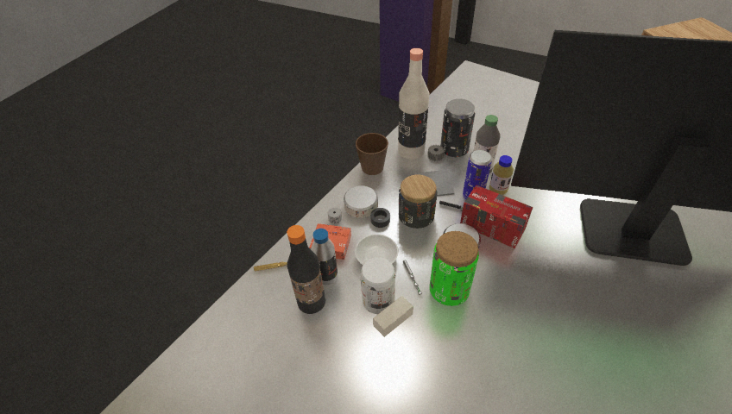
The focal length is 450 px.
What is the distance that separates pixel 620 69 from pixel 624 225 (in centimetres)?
40.7

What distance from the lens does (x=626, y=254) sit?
1003 mm

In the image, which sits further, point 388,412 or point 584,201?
point 584,201

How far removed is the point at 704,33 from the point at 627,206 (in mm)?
846

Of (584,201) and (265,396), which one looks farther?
(584,201)

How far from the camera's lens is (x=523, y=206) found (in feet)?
3.34

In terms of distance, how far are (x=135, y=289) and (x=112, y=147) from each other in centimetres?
101.5

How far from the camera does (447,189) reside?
1166mm

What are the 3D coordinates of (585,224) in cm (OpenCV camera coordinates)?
(51.6, 4.2, 106.5)

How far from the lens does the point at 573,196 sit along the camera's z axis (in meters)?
1.14

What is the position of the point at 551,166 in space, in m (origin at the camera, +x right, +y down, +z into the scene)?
(0.395, -0.086, 0.969)

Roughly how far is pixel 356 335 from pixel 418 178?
383 mm

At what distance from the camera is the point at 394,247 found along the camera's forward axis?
1.03 meters

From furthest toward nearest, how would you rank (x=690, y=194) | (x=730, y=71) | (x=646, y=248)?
(x=646, y=248)
(x=690, y=194)
(x=730, y=71)

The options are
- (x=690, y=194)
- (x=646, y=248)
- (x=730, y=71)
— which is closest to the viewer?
(x=730, y=71)

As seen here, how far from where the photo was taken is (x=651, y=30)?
59.77 inches

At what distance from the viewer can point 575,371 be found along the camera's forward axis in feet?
2.76

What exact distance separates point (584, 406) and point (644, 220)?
1.428 ft

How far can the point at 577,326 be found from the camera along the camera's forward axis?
90.1 cm

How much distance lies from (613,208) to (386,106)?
1.74 m

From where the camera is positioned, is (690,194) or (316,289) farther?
(690,194)

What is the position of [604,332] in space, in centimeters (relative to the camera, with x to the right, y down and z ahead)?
(46.9, 24.7, 89.1)

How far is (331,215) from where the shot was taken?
109.4 cm
